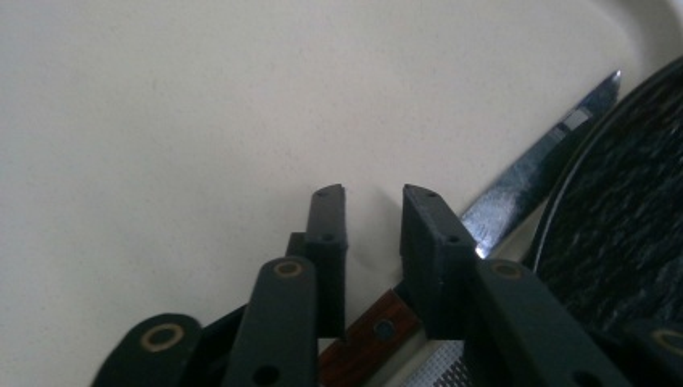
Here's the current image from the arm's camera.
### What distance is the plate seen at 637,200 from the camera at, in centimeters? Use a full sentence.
Seen from the camera, the plate seen at 637,200 lies at a depth of 9.9 centimeters.

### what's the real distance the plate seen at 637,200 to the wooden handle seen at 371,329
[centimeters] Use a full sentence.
Going straight from the plate seen at 637,200 to the wooden handle seen at 371,329 covers 8.5 centimeters.

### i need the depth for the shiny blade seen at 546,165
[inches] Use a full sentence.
The z-distance from the camera to the shiny blade seen at 546,165 is 4.6 inches.

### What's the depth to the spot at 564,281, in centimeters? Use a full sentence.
The spot at 564,281 lies at roughly 9.5 centimeters from the camera.

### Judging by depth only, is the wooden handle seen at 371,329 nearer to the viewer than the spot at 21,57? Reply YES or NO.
YES

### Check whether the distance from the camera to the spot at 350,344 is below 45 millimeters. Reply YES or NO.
NO

